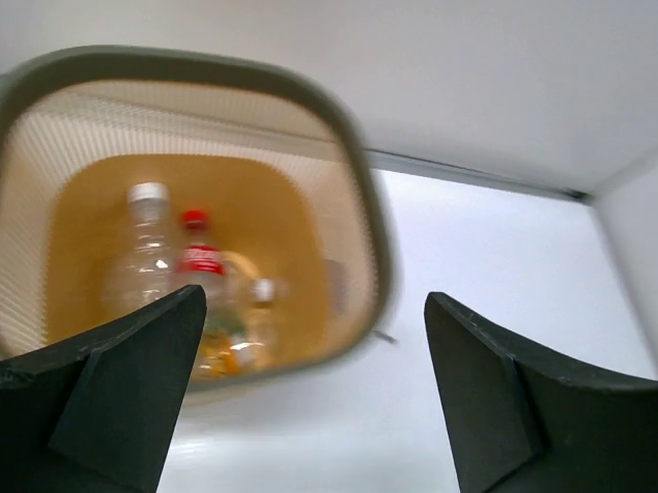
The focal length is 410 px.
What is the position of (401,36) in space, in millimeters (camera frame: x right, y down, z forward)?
(99, -287, 557)

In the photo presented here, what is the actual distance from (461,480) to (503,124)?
724 millimetres

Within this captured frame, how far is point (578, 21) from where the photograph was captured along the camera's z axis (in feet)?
1.79

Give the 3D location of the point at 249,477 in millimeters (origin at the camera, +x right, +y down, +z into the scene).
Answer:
(-91, 265, 459)

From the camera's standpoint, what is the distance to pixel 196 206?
46.3 cm

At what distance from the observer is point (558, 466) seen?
0.07 metres

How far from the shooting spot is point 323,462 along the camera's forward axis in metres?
0.49

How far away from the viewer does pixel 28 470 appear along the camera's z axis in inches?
2.63

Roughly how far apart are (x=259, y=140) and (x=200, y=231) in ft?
0.50

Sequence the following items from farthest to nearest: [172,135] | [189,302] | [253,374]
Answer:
[172,135] > [253,374] > [189,302]

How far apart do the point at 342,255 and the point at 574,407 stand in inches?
11.16

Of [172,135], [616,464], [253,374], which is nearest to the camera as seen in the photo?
[616,464]

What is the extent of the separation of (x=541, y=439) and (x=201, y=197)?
43.2 centimetres

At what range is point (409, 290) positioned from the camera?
2.136ft

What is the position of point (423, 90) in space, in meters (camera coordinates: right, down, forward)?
(0.148, -0.246, 0.641)

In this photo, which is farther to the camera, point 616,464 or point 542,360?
point 542,360

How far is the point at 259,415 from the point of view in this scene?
0.49 metres

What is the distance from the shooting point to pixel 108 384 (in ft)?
0.28

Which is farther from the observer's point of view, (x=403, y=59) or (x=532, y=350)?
(x=403, y=59)

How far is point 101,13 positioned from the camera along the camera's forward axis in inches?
20.13

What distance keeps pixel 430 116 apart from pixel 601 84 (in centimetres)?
26.7

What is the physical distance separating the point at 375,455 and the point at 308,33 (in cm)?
56.2

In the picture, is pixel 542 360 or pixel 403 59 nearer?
pixel 542 360
